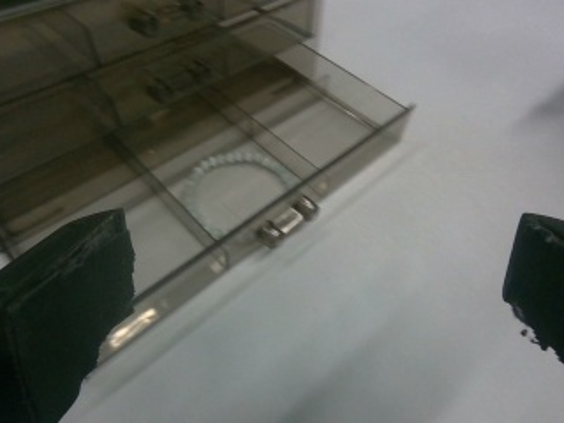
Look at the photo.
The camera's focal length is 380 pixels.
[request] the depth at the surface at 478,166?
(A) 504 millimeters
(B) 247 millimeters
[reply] B
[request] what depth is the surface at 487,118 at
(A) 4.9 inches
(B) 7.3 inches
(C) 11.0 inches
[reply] C
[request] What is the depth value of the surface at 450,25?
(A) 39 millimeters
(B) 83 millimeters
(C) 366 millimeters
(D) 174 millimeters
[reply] C
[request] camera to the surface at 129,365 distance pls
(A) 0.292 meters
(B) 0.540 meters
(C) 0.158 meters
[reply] C
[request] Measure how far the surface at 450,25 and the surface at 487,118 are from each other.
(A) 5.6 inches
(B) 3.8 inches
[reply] A
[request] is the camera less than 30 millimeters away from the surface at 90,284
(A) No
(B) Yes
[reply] A
